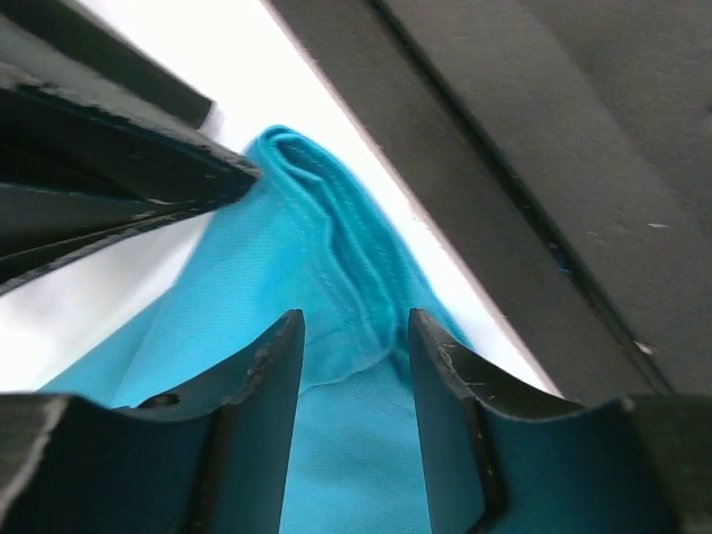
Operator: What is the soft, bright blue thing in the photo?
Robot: It is a piece of cloth with a folded, stitched edge.
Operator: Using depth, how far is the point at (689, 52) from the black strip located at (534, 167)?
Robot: Best guess: 5.0 cm.
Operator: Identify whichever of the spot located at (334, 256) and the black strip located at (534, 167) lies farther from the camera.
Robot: The spot located at (334, 256), by depth.
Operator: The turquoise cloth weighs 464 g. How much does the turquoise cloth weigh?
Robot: 464 g
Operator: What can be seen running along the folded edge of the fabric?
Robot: A line of stitching runs along the folded hem.
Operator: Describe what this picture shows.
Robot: A close-up shows dark gripper fingers at the bottom near a bright turquoise cloth on a white surface, with dark objects at the upper left and right.
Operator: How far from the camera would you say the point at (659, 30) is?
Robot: I'd say 12.3 cm.
